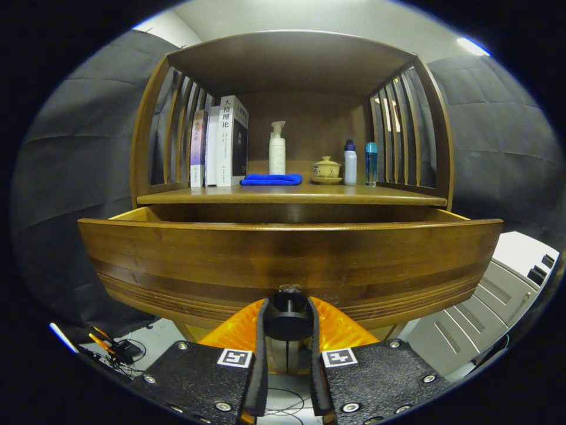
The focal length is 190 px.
Checking the white pump bottle at 277,150 against the spot at pixel 158,235, the farther from the camera turns out to be the white pump bottle at 277,150.
The camera's distance to the dark round knob at 288,319 comes out to 10.5 cm.
Measured point to point, the small lidded cup at 326,169 and the folded blue cloth at 271,179 are 14.4 cm apart.
Of the spot at pixel 133,268 and the spot at pixel 224,149, the shallower in depth is the spot at pixel 133,268.
Straight-line distance, the white pump bottle at 277,150 to the spot at pixel 223,295: 42.6 cm.
How much farther the folded blue cloth at 271,179 is than the spot at pixel 223,295 from the camera: 31.2 cm.
Of the pair the small lidded cup at 326,169 and the spot at pixel 164,235, the one farther out is the small lidded cup at 326,169.
